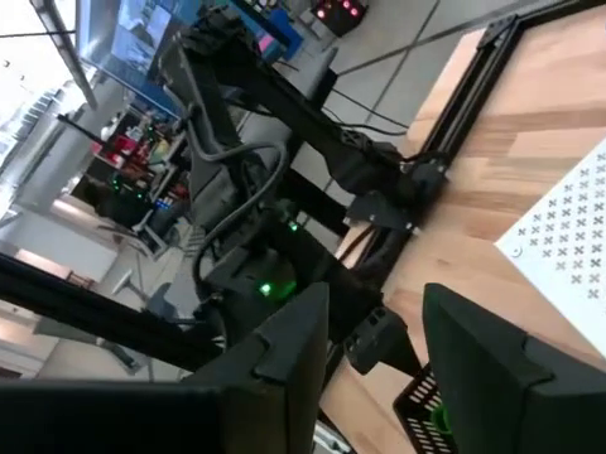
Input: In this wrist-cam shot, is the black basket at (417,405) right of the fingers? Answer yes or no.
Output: Yes.
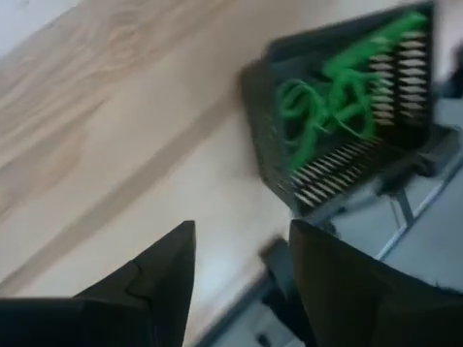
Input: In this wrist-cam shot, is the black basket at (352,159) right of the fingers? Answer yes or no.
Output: Yes.
